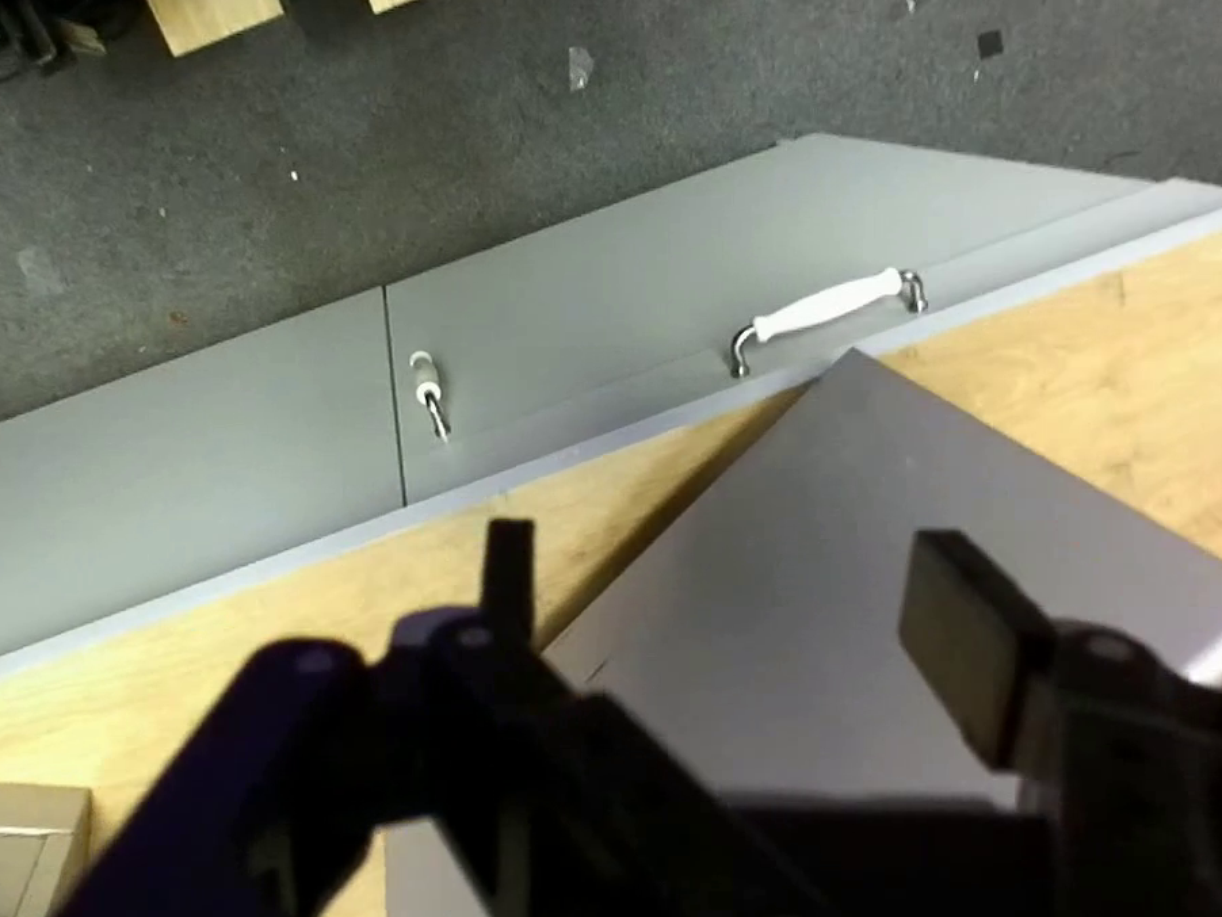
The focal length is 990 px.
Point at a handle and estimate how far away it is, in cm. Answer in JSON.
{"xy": [856, 293], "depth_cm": 67.1}
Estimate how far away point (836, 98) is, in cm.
159.6
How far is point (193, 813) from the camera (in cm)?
9.0
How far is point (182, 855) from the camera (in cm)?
8.5
